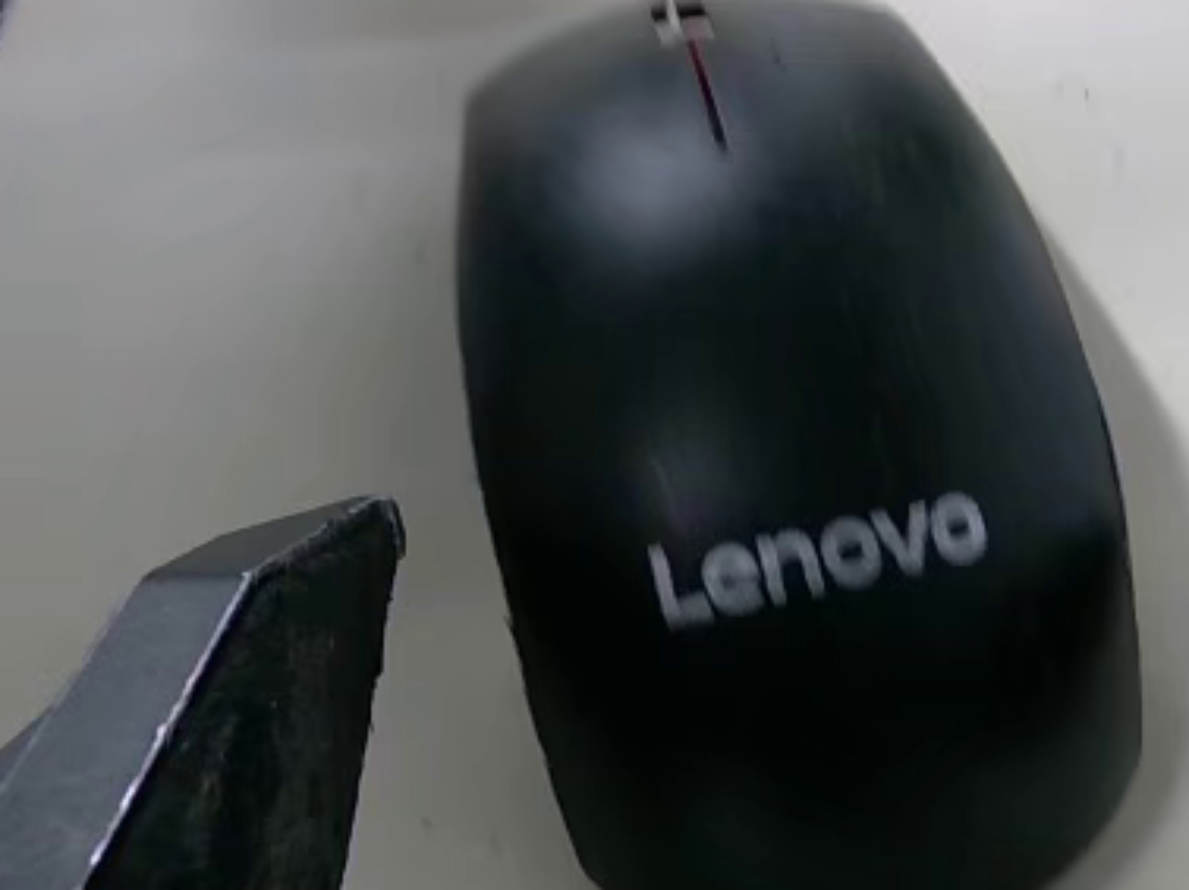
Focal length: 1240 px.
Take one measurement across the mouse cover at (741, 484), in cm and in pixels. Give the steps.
Physical span ≈ 6.1 cm
Edges: (495, 538), (1103, 406)
Span in the image = sqrt((1103 - 495)^2 + (538 - 406)^2) = 622 px
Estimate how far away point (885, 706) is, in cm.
10.0
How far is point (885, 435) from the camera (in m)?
0.106
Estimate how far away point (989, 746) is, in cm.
10.2
